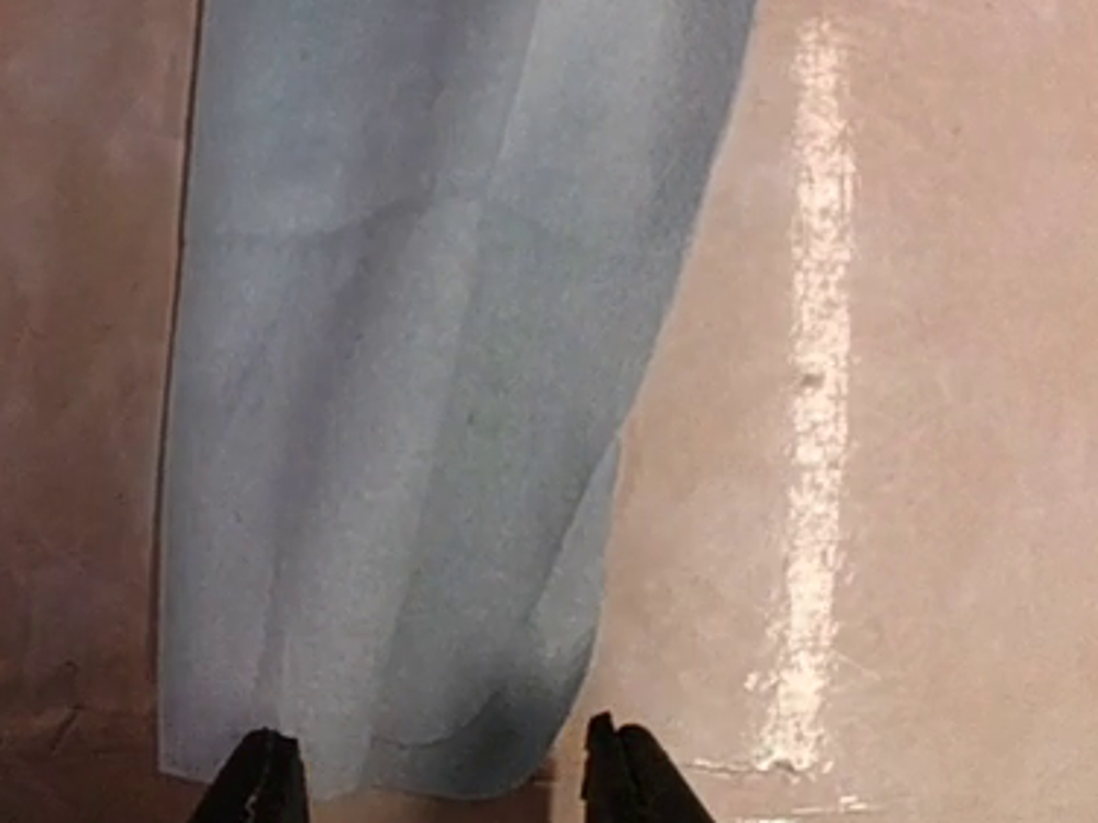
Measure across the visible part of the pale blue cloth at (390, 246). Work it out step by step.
Physical size: about 5.9 cm
Opposite edges: (186, 224), (676, 279)
Size in the image = sqrt((676 - 186)^2 + (279 - 224)^2) = 493 px
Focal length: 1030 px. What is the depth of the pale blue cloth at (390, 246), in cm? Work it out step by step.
Depth = focal length * physical size / size in the image = 1030 * 5.9 / 493 = 12.3 cm
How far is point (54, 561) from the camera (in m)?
0.119
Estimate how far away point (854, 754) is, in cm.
11.1
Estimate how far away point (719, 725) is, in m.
0.113
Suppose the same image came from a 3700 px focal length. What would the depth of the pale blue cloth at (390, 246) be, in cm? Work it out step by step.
Depth = focal length * physical size / size in the image = 3700 * 5.9 / 493 = 44.3 cm
